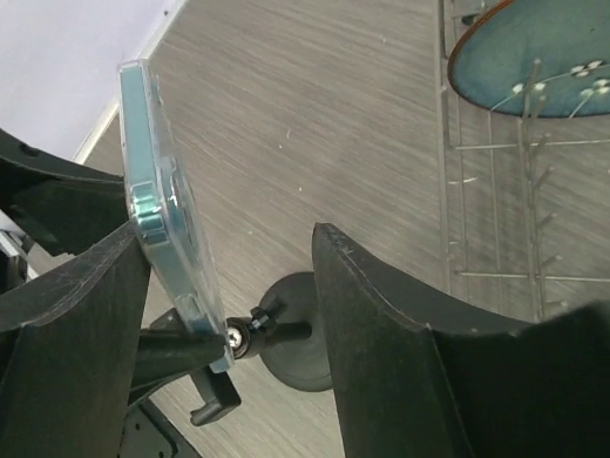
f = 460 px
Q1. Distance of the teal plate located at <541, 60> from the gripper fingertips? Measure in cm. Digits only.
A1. 30.0

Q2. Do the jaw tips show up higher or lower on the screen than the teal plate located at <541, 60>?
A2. lower

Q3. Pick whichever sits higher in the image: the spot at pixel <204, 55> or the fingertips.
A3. the spot at pixel <204, 55>

